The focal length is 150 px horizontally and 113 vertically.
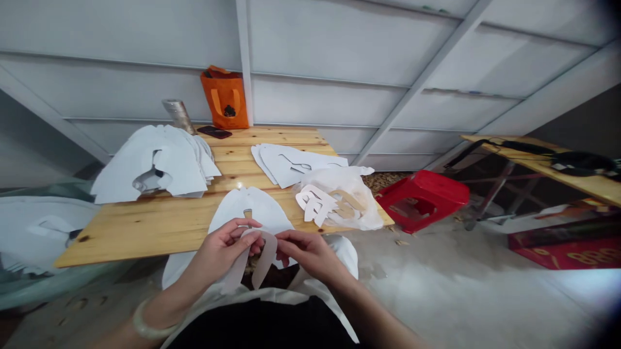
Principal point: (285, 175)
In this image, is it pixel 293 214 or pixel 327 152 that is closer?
pixel 293 214

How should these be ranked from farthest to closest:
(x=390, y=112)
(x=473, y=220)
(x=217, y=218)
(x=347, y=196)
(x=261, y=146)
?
(x=473, y=220)
(x=390, y=112)
(x=261, y=146)
(x=347, y=196)
(x=217, y=218)

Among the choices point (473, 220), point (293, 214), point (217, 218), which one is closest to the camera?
point (217, 218)

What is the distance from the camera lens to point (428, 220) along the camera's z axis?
1104 mm

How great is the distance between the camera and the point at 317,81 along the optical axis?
80.1 cm

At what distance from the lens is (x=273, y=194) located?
0.487 m

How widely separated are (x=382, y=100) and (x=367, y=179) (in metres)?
0.954

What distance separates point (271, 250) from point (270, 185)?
0.958ft

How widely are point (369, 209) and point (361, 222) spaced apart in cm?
7.9

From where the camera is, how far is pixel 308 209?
428mm

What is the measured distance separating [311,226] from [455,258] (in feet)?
4.758

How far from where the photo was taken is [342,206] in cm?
46.0

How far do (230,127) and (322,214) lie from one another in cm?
70.9

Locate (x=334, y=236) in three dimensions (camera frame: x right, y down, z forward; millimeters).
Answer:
(197, 328, 620)

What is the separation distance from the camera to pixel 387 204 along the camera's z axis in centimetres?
115.1

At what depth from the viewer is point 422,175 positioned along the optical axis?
105.5cm

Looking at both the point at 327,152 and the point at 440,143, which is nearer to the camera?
the point at 327,152

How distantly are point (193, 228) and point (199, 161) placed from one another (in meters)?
0.244

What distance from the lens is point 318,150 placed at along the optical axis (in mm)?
714

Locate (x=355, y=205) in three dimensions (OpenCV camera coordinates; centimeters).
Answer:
(20.8, 11.8, 45.6)

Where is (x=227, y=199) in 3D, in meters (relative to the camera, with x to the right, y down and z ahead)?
(-0.163, 0.090, 0.433)

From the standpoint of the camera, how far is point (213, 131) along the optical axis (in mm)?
755

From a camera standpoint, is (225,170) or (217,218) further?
(225,170)
